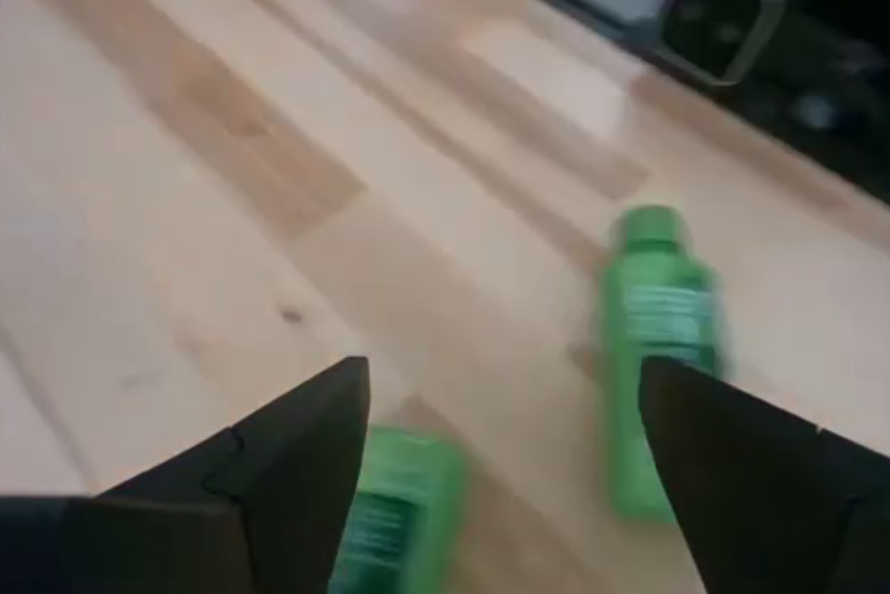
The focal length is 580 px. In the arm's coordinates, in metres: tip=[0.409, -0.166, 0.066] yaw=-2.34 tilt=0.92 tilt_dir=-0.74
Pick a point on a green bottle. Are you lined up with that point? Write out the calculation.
Green bottle: pixel (659, 303)
Spot straight below the gripper: (503, 474)
Gap right in the image: about 0.048 m
Gap up in the image: about 0.045 m
Image right, in the arm's axes = (cos(yaw), sin(yaw)) = (cos(-2.34), sin(-2.34)) = (-0.696, -0.718)
Image up, in the arm's axes = (-sin(yaw), cos(yaw)) = (0.718, -0.696)
Move = gap right * image right + gap up * image up = 0.048 * (-0.696, -0.718) + 0.045 * (0.718, -0.696) = (-0.001, -0.066) m
New position = tip + move = (0.409, -0.166) + (-0.001, -0.066) = (0.408, -0.232) m
Distance to move = sqrt((-0.001)^2 + (-0.066)^2) = 0.066 m
Lined up (within 0.02 m)? 0.066 >= 0.02, so no
